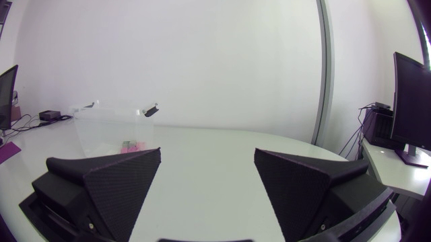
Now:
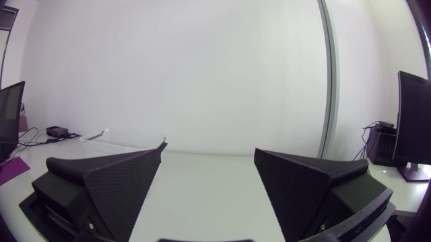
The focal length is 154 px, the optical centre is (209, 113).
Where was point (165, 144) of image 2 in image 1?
[156, 109]
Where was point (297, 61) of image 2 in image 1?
[292, 37]
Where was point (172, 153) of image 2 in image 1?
[166, 128]
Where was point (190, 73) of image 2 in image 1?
[183, 45]
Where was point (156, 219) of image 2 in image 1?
hidden
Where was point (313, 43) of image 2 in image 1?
[308, 21]
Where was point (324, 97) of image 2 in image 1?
[319, 74]
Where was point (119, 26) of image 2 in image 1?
[113, 4]
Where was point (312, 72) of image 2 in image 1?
[306, 49]
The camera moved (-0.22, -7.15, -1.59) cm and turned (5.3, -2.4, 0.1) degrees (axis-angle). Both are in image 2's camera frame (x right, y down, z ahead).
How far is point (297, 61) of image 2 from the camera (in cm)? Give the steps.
In image 1: (292, 37)
Lens distortion: too large to triangulate
Estimated depth ≈ 74.6 cm
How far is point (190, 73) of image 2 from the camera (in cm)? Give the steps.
In image 1: (183, 45)
Lens distortion: too large to triangulate
Estimated depth ≈ 77.8 cm
